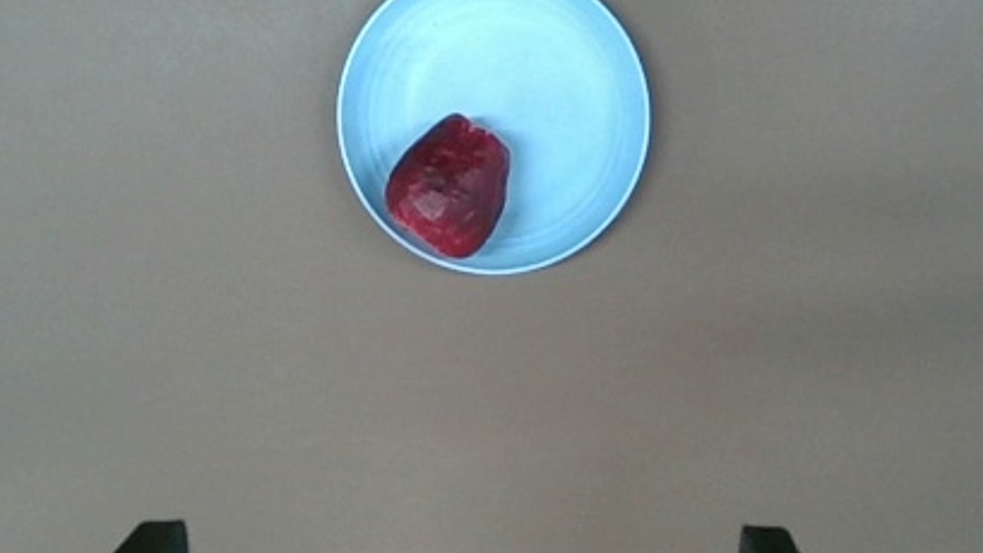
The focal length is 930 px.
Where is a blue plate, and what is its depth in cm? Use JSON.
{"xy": [553, 51], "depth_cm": 60.1}
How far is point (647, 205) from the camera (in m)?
0.617
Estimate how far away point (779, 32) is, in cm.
59.6
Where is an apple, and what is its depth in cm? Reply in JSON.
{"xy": [453, 186], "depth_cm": 55.4}
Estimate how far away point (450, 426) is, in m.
0.647
